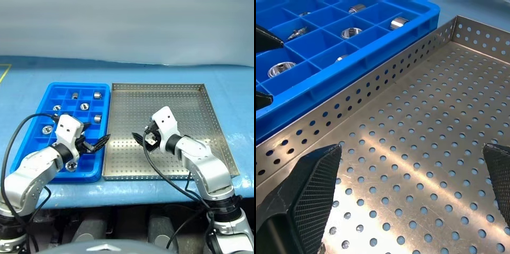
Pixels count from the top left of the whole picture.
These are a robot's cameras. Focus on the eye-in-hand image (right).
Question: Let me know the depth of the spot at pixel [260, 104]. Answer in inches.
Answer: Roughly 5.8 in from the viewpoint.

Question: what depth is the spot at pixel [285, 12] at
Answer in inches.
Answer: 14.3 in or so.

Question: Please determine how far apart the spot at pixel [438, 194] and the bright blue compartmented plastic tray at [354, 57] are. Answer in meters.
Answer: Roughly 0.173 m in a straight line.

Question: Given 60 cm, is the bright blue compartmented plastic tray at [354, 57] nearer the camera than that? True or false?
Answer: true

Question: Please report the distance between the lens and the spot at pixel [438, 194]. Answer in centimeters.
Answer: The spot at pixel [438, 194] sits about 19.8 cm away.

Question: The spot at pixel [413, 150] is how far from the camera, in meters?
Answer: Maybe 0.229 m.

